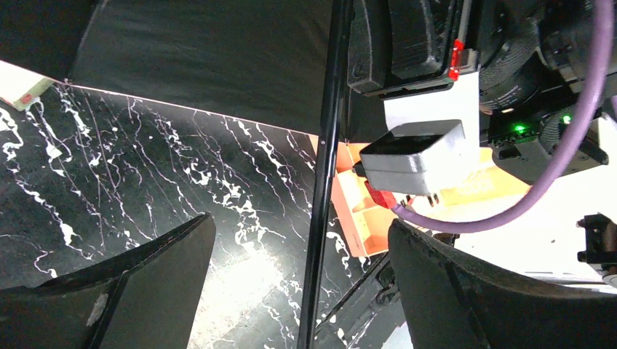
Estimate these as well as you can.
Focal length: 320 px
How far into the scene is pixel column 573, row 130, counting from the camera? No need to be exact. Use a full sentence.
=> The distance from the camera to pixel column 573, row 130 is 6in.
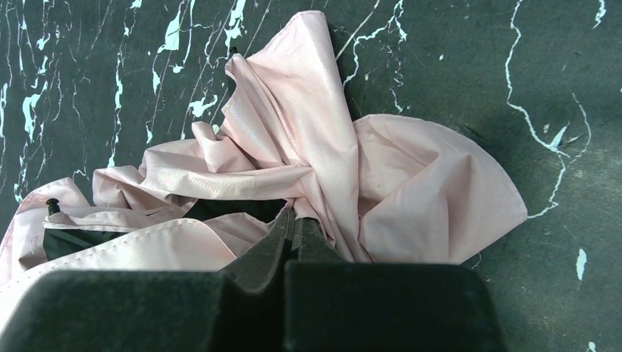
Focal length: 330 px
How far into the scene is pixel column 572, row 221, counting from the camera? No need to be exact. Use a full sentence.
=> The distance from the camera to pixel column 572, row 221 is 4in.
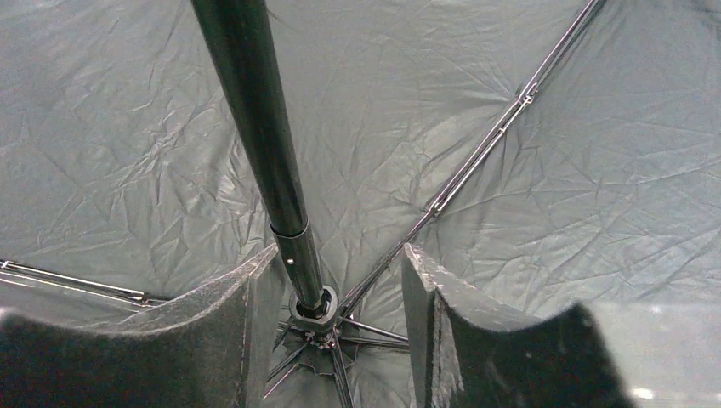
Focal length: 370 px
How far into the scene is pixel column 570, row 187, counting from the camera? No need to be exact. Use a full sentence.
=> The distance from the camera to pixel column 570, row 187 is 9in.
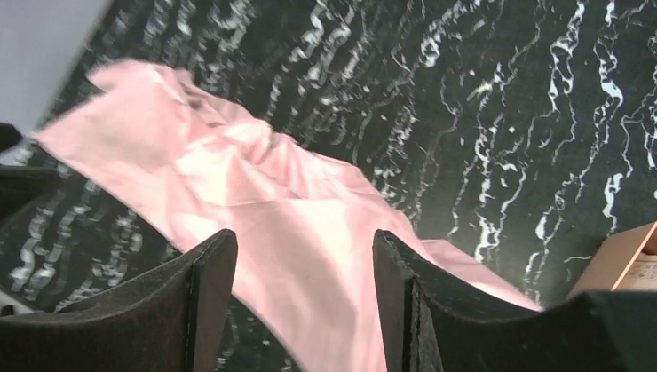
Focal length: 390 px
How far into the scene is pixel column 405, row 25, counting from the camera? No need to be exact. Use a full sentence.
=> The distance from the camera to pixel column 405, row 25 is 21in.
